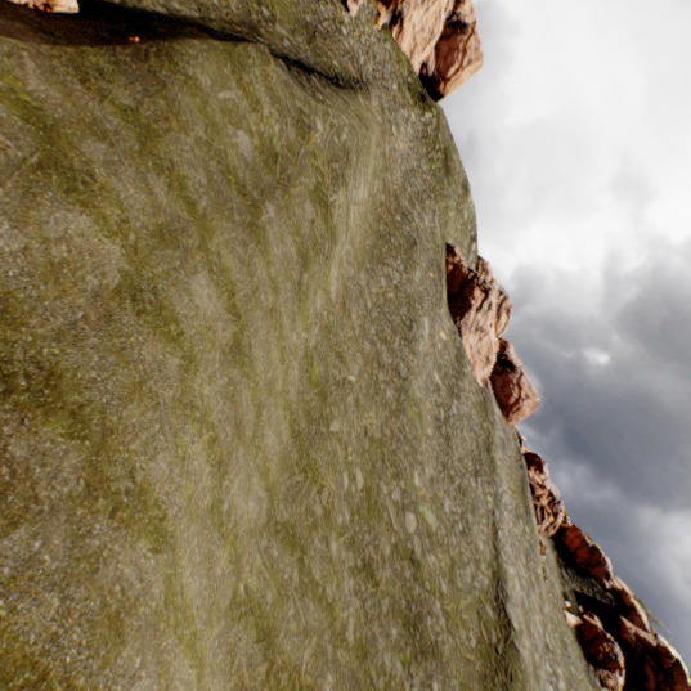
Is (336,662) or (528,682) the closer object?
(336,662)

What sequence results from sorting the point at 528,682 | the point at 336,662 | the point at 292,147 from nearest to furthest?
the point at 336,662 → the point at 292,147 → the point at 528,682

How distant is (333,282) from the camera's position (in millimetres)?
23577

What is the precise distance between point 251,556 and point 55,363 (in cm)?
938

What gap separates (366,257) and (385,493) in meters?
16.7

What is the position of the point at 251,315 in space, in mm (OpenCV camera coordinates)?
(-3358, -1045, 14534)

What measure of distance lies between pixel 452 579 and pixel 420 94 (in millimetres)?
55278

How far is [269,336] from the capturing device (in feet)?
52.0

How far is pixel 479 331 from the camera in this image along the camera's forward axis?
53166 millimetres

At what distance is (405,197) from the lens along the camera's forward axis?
1746 inches

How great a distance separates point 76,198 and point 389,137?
38.6m

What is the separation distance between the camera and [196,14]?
2300cm

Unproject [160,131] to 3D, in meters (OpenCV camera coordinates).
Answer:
(-5.75, -6.60, 12.62)

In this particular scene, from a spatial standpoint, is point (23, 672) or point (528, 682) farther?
point (528, 682)

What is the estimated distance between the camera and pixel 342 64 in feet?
118

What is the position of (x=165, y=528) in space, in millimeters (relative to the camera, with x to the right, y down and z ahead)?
(-4065, 4119, 9057)

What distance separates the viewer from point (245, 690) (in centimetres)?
1227

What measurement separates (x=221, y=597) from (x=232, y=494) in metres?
2.85

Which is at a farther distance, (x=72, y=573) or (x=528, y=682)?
(x=528, y=682)

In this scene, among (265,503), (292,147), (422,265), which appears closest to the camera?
(265,503)

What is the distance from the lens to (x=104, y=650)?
281 inches

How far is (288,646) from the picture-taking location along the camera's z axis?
47.8 feet

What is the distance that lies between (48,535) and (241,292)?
899cm
